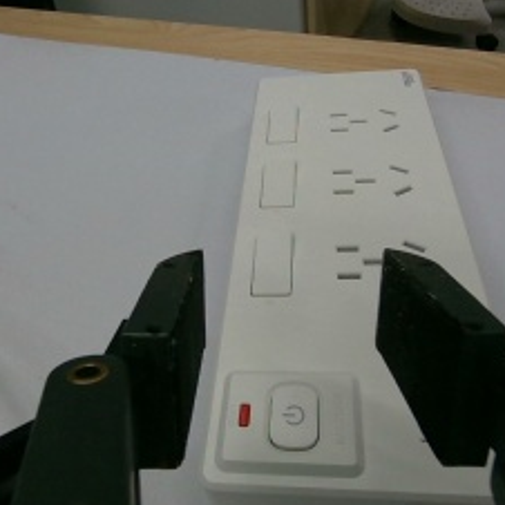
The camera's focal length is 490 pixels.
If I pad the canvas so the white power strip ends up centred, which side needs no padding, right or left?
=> left
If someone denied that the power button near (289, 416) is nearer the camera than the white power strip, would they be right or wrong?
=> wrong
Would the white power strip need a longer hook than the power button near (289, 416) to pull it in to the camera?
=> yes
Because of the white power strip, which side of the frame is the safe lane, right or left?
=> left
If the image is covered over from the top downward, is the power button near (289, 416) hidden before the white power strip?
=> no
